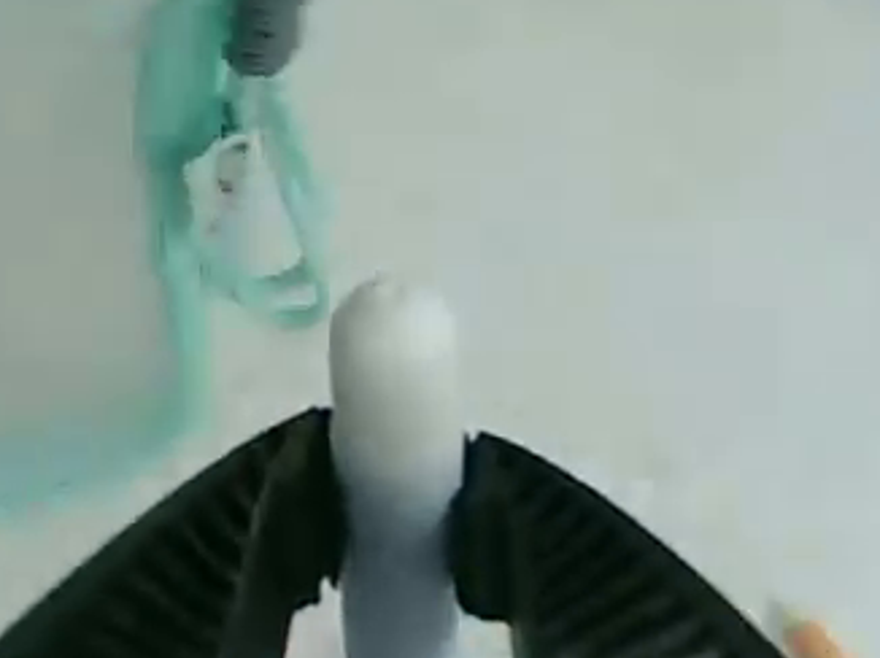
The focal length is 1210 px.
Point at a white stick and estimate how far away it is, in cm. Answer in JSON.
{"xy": [392, 368], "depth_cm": 12.2}
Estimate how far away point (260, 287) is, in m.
0.372
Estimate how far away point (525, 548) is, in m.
0.113
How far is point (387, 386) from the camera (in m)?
0.123
